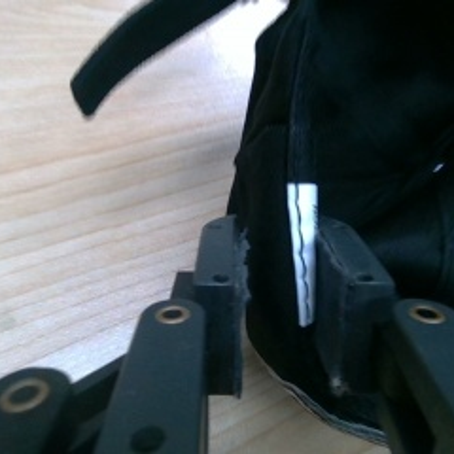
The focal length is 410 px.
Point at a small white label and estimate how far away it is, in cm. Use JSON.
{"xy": [301, 192], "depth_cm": 8.8}
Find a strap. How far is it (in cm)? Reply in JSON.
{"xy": [165, 19], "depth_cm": 11.6}
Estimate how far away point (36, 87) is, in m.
0.18
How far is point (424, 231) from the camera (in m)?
0.12
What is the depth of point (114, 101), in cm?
18.6
